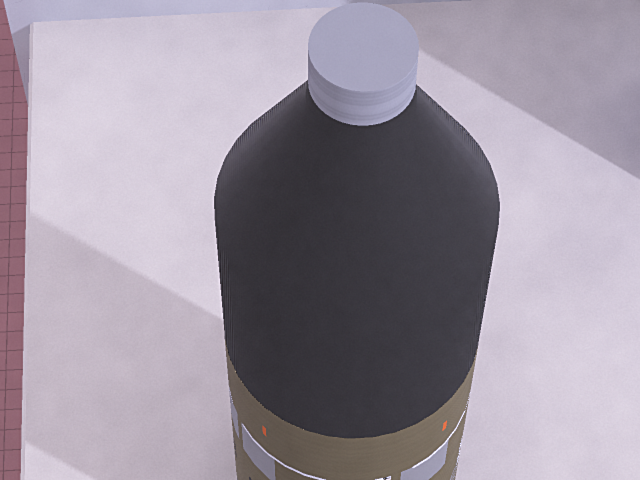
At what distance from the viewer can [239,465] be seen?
26.92 inches

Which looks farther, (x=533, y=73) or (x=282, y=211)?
(x=533, y=73)

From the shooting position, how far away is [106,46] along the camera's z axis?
87.1cm

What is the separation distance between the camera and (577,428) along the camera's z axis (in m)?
0.767

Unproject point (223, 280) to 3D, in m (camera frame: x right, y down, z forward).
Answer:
(-0.030, 0.013, 0.564)

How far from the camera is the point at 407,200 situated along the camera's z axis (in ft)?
1.674

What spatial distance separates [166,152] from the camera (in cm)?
84.0

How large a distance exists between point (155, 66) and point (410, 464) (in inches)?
12.20

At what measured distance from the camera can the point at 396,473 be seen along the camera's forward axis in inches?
24.68

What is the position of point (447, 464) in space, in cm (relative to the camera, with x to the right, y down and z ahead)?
(4.7, 8.3, 66.0)

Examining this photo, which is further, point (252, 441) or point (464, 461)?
point (464, 461)

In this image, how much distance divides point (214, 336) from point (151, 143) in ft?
0.353

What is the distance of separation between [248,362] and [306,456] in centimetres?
4.9

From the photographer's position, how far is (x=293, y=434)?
60.3cm

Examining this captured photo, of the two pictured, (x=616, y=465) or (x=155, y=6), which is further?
(x=155, y=6)

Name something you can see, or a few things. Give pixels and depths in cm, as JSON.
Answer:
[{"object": "bottle", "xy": [354, 266], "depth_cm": 51.8}]

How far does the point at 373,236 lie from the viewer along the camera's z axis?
51.3 cm

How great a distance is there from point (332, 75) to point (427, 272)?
0.076 metres
